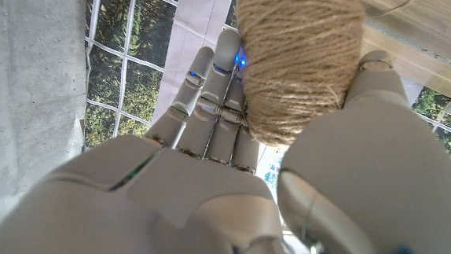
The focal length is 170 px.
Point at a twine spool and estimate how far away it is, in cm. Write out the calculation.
Location: (299, 9)
Endpoints: (247, 58), (358, 58)
Size in the image = 358 - 247 = 111 px
Actual size ≈ 5.5 cm
Distance = focal length · actual size / size in the image = 170 · 5.5 / 111 = 8.4 cm
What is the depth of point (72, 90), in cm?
67.1
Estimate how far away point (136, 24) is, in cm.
55.8
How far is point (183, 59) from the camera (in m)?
0.597
